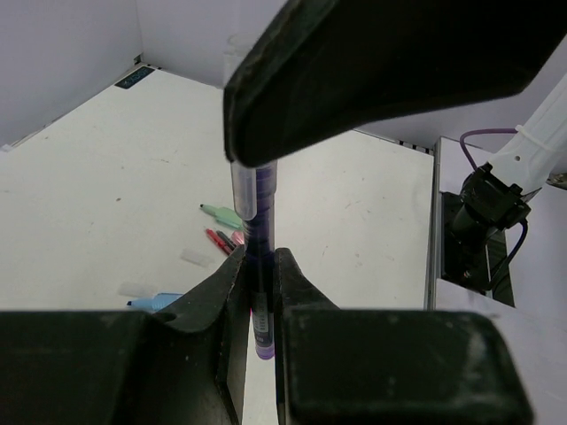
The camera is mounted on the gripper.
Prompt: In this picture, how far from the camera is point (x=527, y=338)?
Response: 478 mm

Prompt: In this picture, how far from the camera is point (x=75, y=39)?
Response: 661 mm

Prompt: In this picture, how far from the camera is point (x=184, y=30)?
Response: 788 mm

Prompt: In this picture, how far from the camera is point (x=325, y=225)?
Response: 562 mm

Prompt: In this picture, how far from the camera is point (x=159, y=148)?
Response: 631 mm

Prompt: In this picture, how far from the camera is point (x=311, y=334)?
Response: 33 mm

